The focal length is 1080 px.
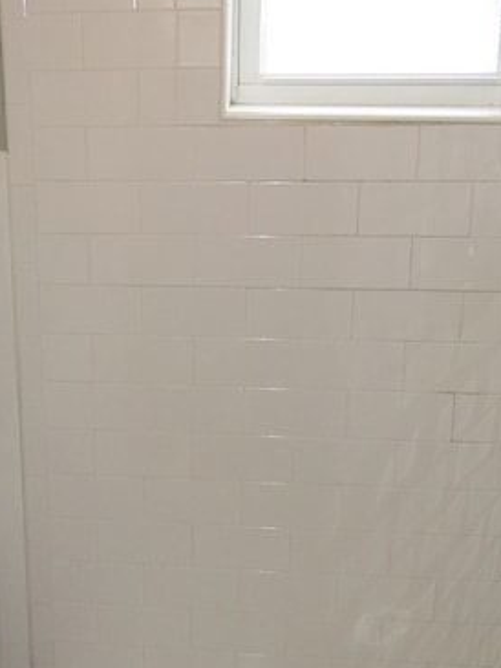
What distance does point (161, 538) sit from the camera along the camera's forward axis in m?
2.40

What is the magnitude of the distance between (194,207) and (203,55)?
29 centimetres

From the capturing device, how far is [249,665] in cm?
247

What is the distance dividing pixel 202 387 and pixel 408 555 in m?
0.58

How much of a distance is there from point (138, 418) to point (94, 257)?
1.19ft

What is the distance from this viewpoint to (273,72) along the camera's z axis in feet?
7.63

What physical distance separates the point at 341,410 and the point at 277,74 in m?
0.72

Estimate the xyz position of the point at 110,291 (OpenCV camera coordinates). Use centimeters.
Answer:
(-29, -9, 225)

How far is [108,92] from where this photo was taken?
213cm

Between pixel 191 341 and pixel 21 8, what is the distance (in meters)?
0.74

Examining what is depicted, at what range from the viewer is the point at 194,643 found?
246 centimetres

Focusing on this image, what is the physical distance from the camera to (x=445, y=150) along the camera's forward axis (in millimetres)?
2140

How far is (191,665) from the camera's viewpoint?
8.14 ft

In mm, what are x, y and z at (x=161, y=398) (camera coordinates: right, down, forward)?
(-191, 138, 2308)

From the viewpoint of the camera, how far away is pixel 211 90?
83.6 inches

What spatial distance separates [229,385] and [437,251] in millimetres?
500

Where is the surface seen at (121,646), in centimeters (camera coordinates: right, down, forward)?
(-30, 73, 248)

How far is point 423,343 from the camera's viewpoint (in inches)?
88.4
